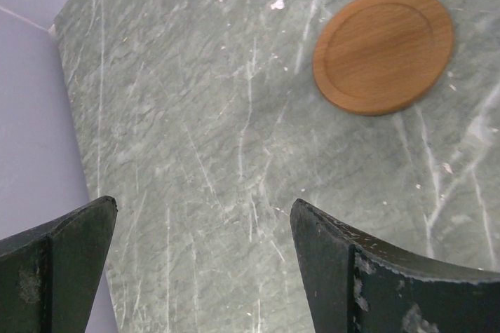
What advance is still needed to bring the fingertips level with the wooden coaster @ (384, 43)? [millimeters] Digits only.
122

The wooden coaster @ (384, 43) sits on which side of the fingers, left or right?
right

